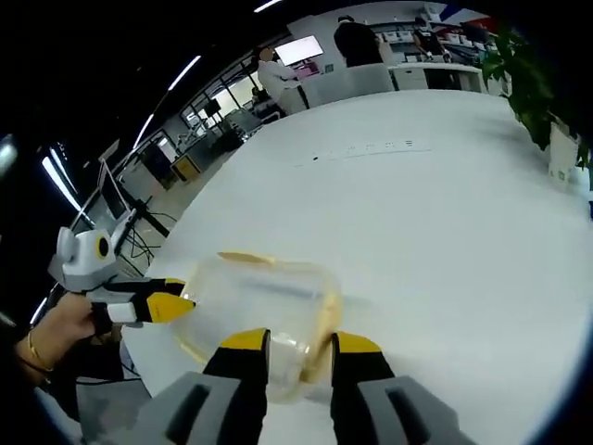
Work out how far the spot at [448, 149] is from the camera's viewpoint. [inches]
Depth: 10.2 in.
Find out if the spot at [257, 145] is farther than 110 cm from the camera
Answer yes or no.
No.
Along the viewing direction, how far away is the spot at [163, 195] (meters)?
I'd say 4.722 m.
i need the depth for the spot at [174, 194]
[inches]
About 159.5 in from the camera.
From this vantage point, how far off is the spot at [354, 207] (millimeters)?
271 mm from the camera.
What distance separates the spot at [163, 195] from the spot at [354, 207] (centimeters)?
Around 618.0 cm.
